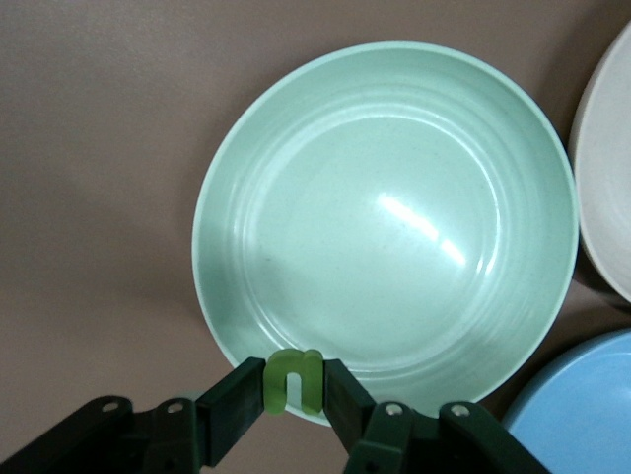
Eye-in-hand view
Input: Work out how much farther the spot at column 252, row 431 lies from the camera than the spot at column 51, row 97 does.
Output: about 4.8 centimetres
Input: Work out how much farther the spot at column 304, row 172 lies from the camera than the small green letter near column 313, row 380 does.
Output: about 5.4 centimetres
Input: depth of the spot at column 333, row 297
Output: about 21.7 centimetres
Input: Depth reading at the spot at column 343, row 274?
Output: about 21.5 centimetres
Input: Can you tell how far the spot at column 228, row 78 is from the camera?
Output: about 19.3 centimetres
Input: Could you estimate how far the spot at column 170, row 224 is from the camera?
Output: about 20.4 centimetres
Input: Please compute the straight-line distance between the small green letter near column 313, row 380 and the spot at column 170, row 224.
Output: about 11.5 centimetres
